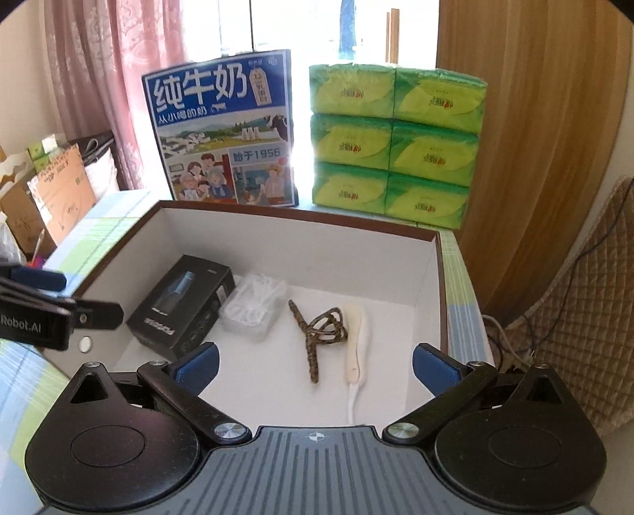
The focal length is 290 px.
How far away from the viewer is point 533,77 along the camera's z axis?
1.152 feet

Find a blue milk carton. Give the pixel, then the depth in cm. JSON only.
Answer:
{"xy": [226, 131], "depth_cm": 41.3}

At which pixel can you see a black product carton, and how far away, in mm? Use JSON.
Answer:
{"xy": [186, 308], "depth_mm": 313}

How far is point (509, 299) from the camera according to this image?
2.518 feet

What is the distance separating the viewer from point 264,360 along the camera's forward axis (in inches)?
12.40

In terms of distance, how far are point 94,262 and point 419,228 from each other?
545mm

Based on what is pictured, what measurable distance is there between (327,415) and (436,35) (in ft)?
1.89

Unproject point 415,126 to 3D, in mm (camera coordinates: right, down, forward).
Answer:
(147, -217, 382)

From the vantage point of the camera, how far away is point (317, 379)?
28.7cm

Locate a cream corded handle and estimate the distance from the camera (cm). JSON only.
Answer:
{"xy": [356, 344], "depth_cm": 31.6}

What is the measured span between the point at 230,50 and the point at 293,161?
1.22 m

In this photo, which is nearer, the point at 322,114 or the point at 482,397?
the point at 482,397

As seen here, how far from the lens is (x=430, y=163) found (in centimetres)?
40.9

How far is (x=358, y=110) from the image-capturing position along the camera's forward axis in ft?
1.30

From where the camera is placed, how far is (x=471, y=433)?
51mm

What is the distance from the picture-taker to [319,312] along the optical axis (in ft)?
1.18

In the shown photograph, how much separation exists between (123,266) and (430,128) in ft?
1.49

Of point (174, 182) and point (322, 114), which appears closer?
point (322, 114)

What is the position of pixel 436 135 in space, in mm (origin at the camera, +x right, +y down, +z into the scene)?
(177, -204, 379)

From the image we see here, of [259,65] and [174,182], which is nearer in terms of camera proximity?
[259,65]
